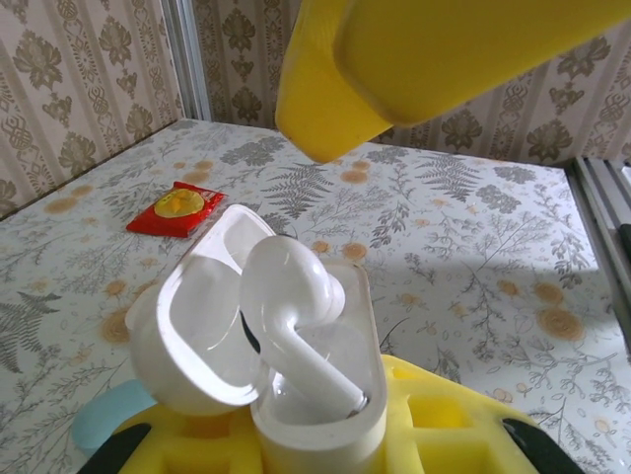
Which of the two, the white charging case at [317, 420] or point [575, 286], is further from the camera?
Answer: Point [575, 286] lies farther out.
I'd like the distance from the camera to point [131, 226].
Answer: 46.6 cm or so.
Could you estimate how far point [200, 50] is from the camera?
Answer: Approximately 75.2 cm.
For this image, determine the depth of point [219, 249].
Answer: 7.8 cm or so.
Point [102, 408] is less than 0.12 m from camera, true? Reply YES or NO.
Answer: NO.
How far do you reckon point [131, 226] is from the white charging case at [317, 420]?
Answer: Looks like 46.9 cm.
